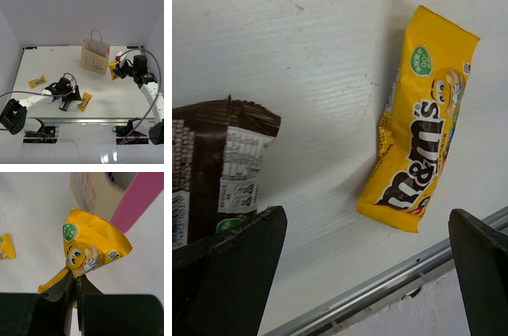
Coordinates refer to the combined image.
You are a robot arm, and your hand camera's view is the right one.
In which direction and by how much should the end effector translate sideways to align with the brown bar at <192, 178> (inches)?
3.0 in to the left
